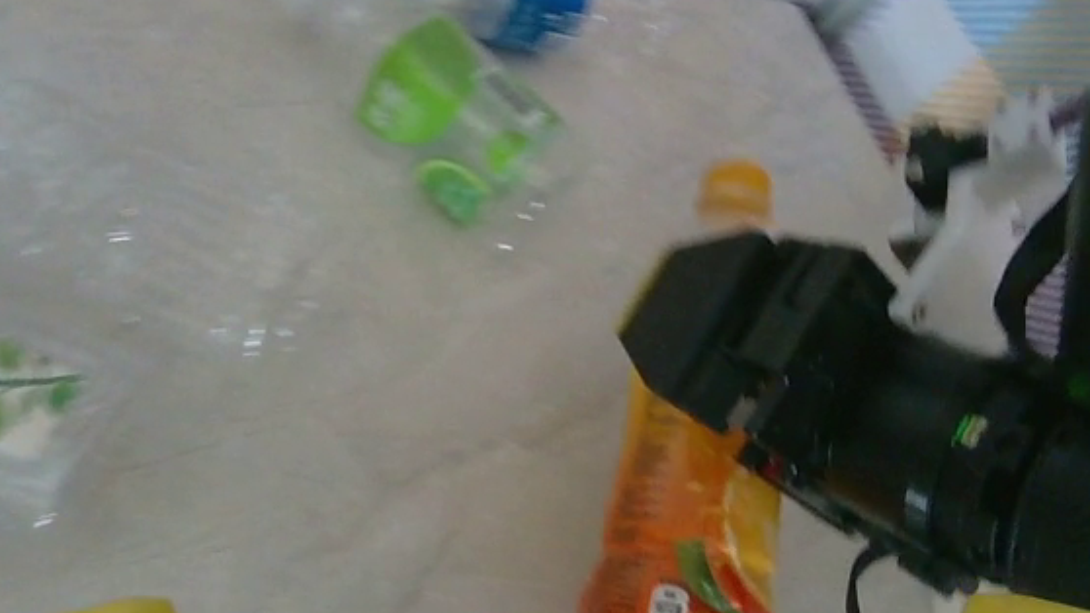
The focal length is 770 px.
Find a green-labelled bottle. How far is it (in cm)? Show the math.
Position in the image: (460, 122)
Edges: (371, 135), (466, 31)
Span in the image = sqrt((466 - 371)^2 + (135 - 31)^2) = 141 px
Physical span ≈ 6.3 cm
Distance from the camera = focal length * physical span / span in the image = 770 * 6.3 / 141 = 34.4 cm
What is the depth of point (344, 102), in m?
0.370
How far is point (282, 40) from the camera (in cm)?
36.9
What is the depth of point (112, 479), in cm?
25.0
